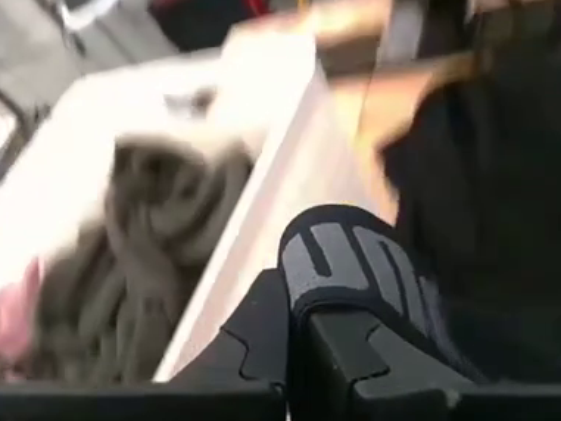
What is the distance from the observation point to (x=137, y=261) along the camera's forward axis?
0.35m

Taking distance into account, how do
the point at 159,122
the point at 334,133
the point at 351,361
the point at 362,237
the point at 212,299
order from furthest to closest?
the point at 159,122, the point at 334,133, the point at 212,299, the point at 362,237, the point at 351,361

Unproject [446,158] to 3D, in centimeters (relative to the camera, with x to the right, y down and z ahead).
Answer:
(14.9, -4.7, 44.3)

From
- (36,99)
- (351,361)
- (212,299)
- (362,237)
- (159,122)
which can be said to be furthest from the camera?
(36,99)

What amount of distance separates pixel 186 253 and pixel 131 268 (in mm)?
44

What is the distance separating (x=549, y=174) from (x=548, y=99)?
71 millimetres

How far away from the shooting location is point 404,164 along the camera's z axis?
0.47 m

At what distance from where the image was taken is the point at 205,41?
243.4 cm

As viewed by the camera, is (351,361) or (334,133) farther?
(334,133)

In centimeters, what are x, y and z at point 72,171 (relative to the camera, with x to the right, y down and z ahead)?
(-21.7, -4.1, 48.0)

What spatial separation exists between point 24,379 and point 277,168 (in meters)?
0.29

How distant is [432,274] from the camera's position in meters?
0.40

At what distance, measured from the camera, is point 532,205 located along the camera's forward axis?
391mm

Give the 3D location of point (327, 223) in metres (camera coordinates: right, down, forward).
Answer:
(0.011, 0.003, 0.112)

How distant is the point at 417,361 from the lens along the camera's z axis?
0.216 ft

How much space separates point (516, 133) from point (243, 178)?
0.792 ft

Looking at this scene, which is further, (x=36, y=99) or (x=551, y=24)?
(x=36, y=99)

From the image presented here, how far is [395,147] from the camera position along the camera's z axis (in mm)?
500

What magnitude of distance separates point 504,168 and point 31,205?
432 mm

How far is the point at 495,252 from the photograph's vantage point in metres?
0.39

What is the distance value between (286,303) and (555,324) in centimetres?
32.5

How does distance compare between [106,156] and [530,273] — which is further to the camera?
[106,156]

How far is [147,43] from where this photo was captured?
2801mm
